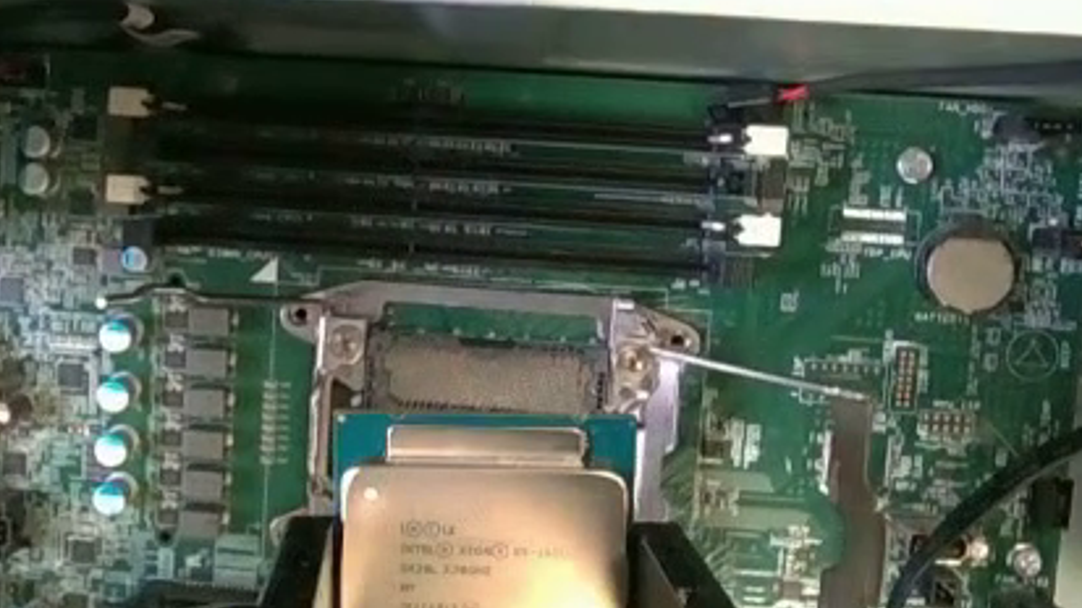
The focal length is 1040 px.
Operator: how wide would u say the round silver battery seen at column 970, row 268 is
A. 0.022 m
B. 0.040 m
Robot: A
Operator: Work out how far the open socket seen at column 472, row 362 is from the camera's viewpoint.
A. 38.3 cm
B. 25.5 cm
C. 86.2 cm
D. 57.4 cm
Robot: B
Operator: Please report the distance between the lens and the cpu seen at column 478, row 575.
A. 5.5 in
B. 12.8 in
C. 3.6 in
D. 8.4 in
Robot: A
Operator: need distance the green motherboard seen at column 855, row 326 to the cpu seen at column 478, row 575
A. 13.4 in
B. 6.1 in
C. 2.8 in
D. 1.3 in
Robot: B
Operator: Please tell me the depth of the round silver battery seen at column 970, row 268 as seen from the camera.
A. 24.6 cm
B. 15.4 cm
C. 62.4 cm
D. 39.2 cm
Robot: A
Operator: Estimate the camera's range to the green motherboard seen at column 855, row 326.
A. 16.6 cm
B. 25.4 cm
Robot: B
